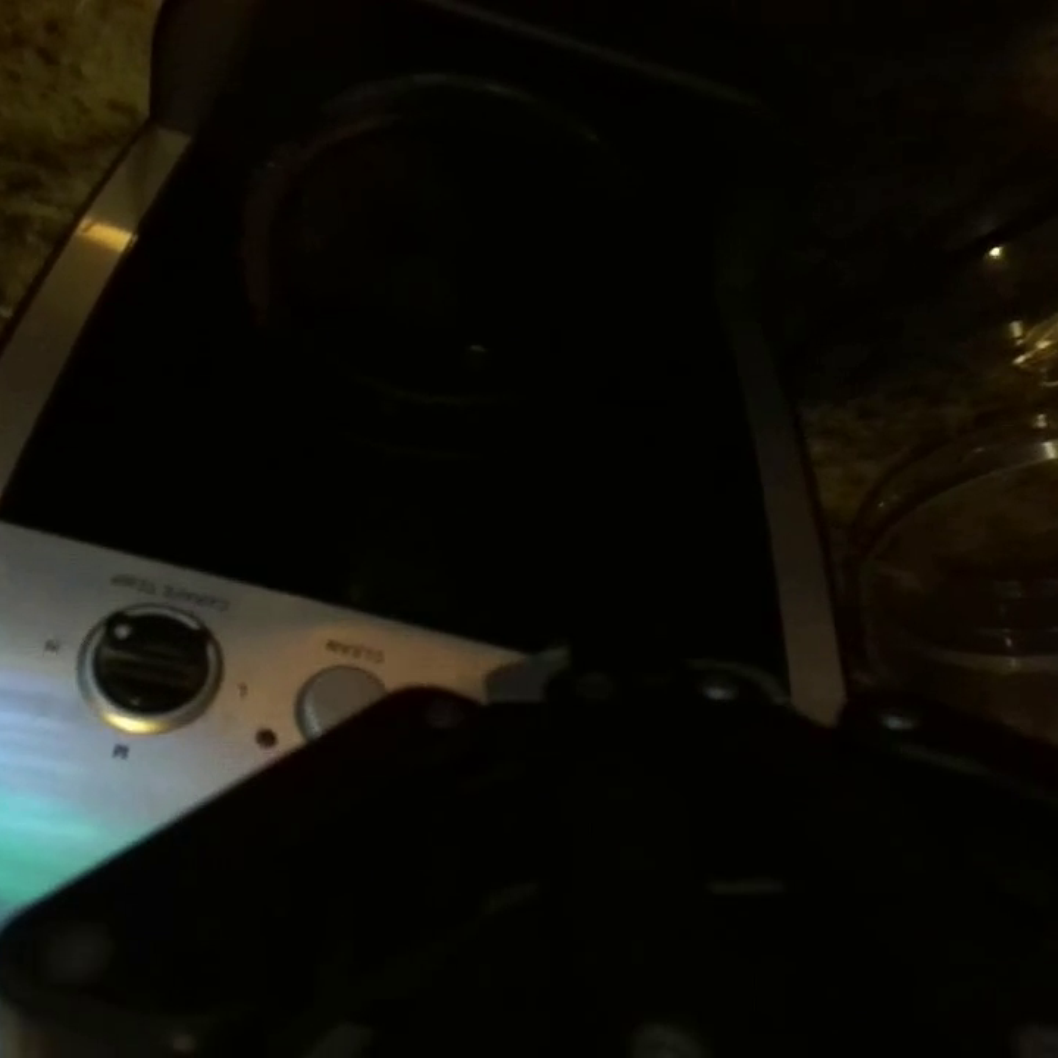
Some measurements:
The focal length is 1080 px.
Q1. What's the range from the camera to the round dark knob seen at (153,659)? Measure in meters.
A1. The round dark knob seen at (153,659) sits about 0.155 m away.

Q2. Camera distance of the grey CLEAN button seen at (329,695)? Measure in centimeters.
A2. Approximately 16.0 cm.

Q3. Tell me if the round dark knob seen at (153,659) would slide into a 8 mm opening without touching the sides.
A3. Nope.

